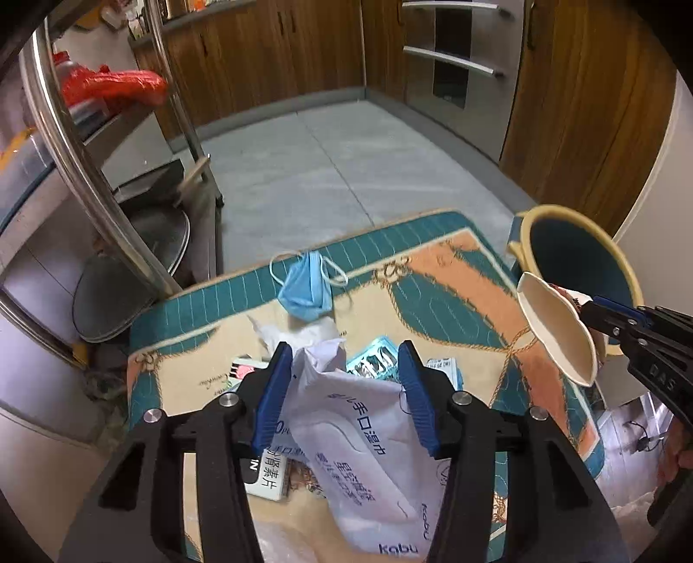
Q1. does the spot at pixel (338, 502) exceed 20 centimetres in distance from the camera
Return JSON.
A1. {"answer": false}

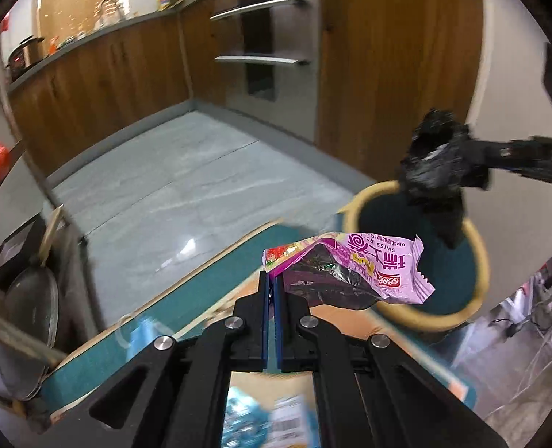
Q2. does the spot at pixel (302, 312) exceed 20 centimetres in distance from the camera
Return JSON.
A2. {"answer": false}

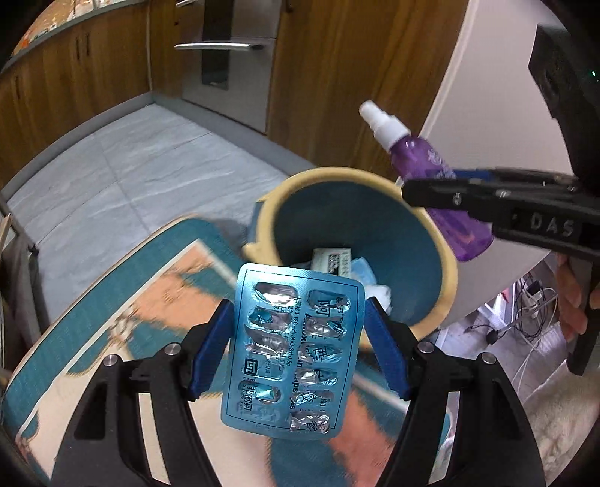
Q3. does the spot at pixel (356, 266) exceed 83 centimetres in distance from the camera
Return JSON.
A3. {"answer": false}

